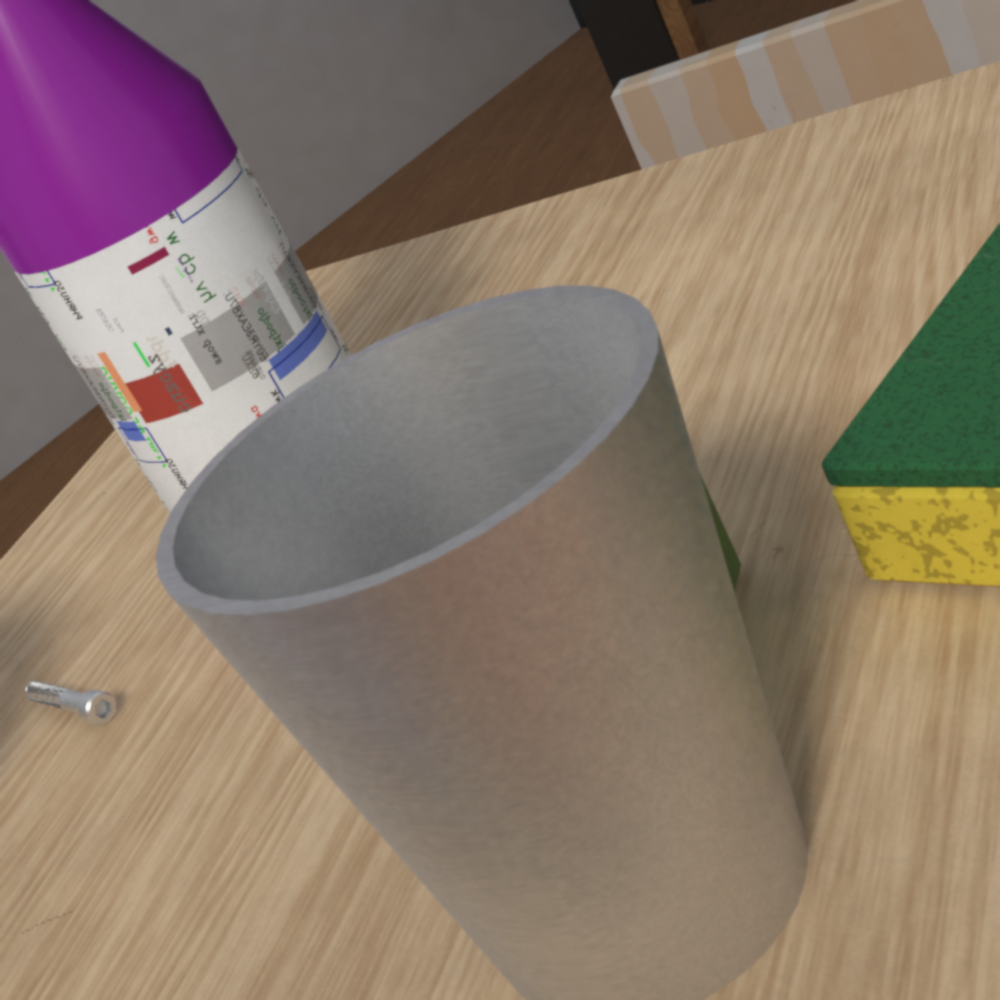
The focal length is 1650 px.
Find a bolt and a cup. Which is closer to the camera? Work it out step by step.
Bolt: pixel (75, 701), depth ≈ 44.7 cm
Cup: pixel (514, 643), depth ≈ 22.6 cm
Comparison: 22.6 < 44.7
Answer: cup
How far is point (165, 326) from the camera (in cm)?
39.9
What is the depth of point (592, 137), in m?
3.285
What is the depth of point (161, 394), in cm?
40.8
